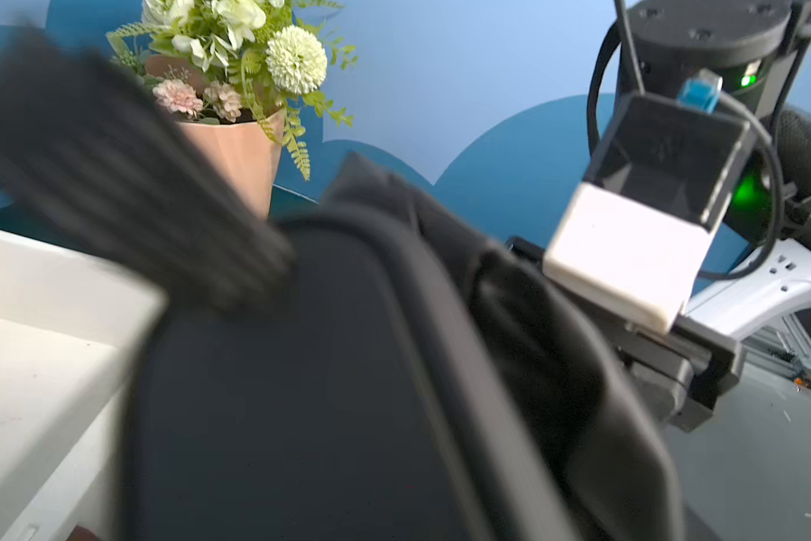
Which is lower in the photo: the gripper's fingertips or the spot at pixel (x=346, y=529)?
the spot at pixel (x=346, y=529)
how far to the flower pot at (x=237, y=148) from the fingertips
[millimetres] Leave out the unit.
442
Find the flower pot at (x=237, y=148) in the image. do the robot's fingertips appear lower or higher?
lower
